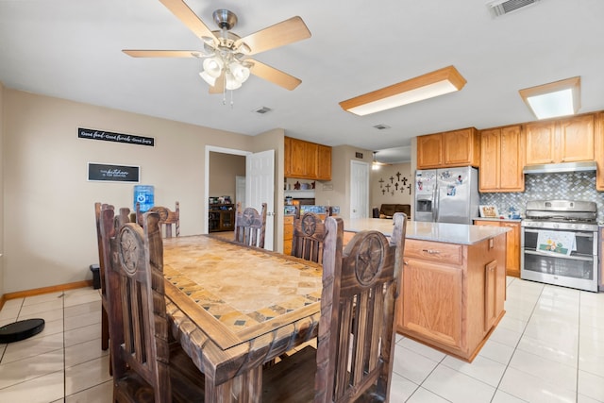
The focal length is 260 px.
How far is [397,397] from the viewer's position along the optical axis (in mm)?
1596

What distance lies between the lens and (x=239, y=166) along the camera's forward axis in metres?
8.94

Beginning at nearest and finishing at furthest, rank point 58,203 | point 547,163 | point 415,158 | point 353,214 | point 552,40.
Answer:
point 552,40, point 58,203, point 547,163, point 415,158, point 353,214

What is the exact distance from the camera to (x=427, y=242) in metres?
2.08

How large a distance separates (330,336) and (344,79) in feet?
8.86

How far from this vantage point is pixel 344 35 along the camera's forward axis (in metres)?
2.03

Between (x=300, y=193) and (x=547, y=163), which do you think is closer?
(x=547, y=163)

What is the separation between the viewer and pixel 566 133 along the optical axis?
153 inches

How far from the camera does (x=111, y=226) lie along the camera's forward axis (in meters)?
1.03

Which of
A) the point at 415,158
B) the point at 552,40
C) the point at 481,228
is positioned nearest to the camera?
the point at 552,40

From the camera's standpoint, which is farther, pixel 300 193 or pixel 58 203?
pixel 300 193

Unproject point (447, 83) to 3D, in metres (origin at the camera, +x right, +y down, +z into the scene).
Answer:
(1.43, -1.16, 2.56)

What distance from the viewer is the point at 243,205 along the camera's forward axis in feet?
28.4

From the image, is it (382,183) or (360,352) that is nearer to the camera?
(360,352)

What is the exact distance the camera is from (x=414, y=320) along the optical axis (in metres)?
2.21

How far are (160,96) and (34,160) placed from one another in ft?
5.57

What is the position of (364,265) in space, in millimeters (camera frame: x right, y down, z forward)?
(173, 177, 719)

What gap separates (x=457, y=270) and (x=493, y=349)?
84 cm

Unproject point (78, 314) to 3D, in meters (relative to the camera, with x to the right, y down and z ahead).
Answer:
(-2.26, 1.15, 2.64)

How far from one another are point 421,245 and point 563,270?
3124mm

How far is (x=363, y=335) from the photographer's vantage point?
801mm

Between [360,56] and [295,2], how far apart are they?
82cm

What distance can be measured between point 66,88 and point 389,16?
3.54 meters
